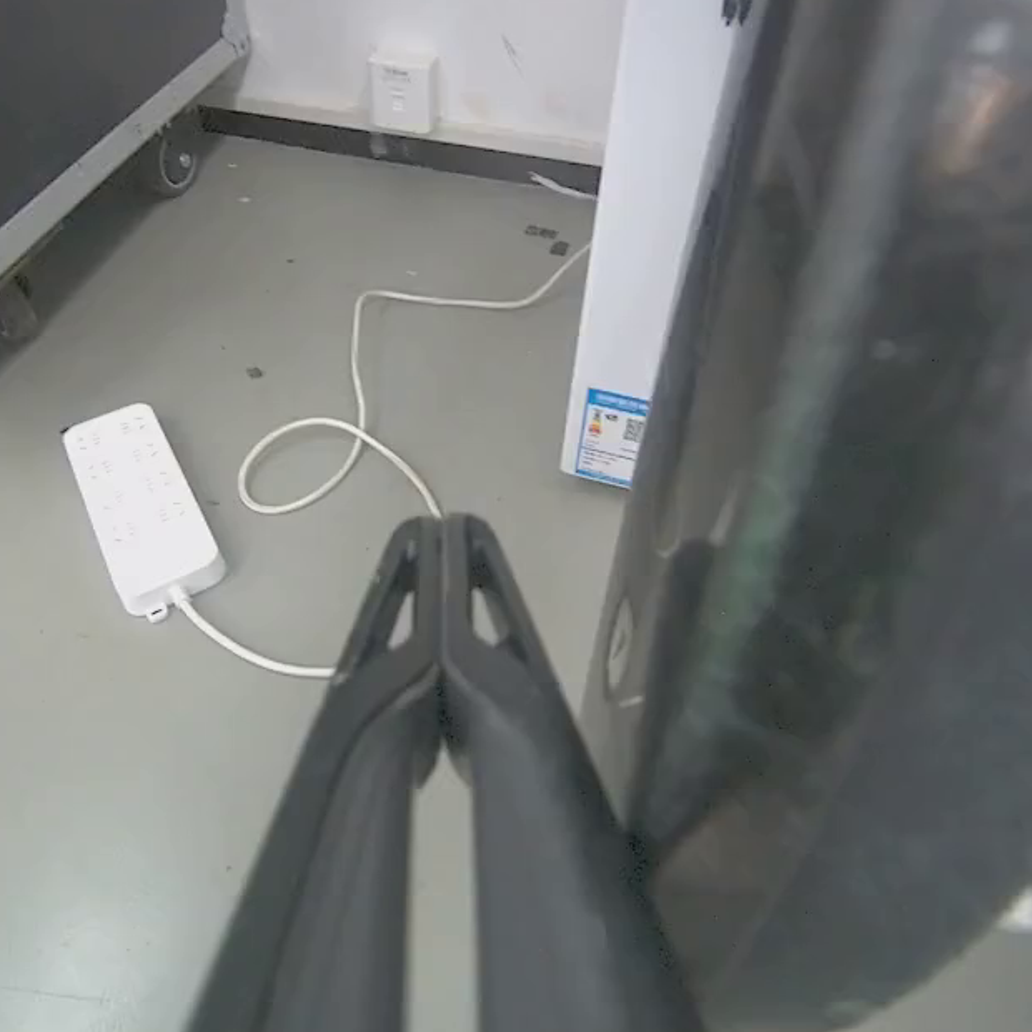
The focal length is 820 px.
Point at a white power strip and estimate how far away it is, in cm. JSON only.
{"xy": [160, 548], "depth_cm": 72.9}
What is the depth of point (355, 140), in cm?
123.3
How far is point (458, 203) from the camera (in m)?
1.15
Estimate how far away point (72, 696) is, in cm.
66.8
